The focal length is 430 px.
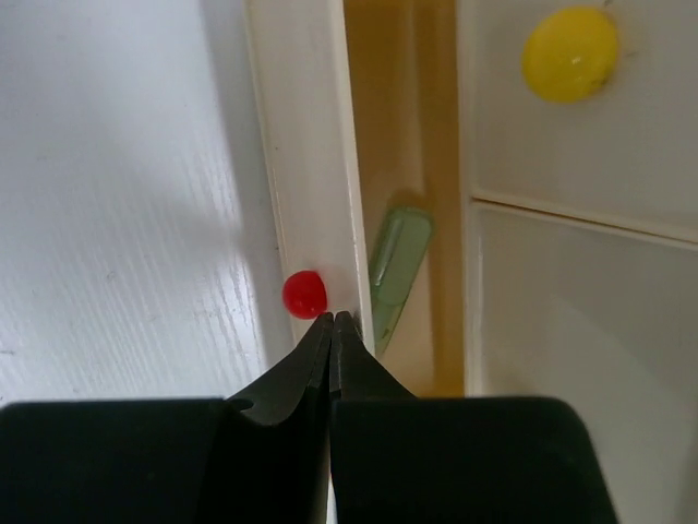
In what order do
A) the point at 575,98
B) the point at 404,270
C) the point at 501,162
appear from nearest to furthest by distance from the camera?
1. the point at 575,98
2. the point at 501,162
3. the point at 404,270

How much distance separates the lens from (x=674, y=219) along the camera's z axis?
0.086 metres

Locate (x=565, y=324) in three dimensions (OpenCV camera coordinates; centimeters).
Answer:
(5.9, 1.6, 11.8)

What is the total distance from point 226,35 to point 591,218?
0.145 m

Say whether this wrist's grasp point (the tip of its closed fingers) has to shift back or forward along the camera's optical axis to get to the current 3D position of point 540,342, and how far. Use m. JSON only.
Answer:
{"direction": "back", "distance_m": 0.020}

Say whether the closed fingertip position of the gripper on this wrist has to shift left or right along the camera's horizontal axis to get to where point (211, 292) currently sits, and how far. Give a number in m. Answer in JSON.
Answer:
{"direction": "left", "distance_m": 0.057}

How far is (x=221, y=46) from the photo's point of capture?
165mm

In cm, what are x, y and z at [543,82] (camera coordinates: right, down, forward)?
(4.3, -4.1, 9.5)

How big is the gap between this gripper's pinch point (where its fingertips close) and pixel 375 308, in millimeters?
74

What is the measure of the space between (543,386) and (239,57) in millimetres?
163

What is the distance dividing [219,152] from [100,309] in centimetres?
7.9

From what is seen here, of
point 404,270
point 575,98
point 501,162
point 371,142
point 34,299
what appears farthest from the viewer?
point 404,270

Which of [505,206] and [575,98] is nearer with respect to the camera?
[575,98]

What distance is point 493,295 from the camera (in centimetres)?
14.1

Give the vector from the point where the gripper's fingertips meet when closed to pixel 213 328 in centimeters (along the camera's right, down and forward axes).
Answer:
(-5.7, 0.9, 4.6)

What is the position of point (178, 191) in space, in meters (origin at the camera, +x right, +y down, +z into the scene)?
(-0.069, -0.029, 0.172)

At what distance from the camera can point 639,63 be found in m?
0.084

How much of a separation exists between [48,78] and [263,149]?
0.077 meters

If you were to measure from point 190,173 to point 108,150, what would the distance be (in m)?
0.030

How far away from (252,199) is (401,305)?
92 millimetres

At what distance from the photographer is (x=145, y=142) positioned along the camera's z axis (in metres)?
0.162

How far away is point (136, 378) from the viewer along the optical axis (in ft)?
0.606

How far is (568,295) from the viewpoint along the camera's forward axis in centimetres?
11.5

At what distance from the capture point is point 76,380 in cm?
17.3

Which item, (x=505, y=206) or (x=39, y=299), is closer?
(x=505, y=206)

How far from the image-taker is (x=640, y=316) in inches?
3.86

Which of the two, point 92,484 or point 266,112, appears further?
point 266,112
